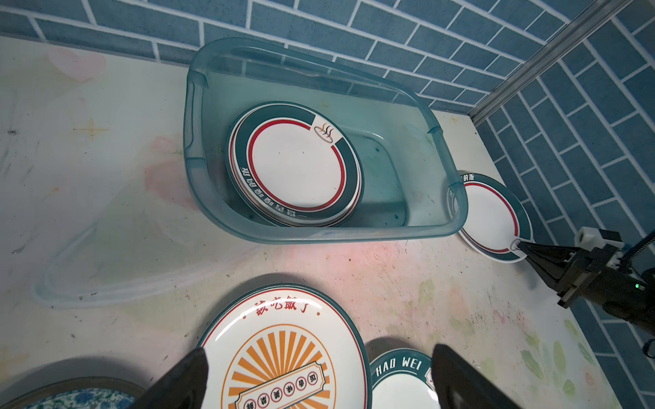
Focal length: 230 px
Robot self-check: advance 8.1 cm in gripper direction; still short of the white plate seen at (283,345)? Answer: yes
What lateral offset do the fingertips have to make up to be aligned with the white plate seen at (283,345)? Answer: left by 4.0 cm
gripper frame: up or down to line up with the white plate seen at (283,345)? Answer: down
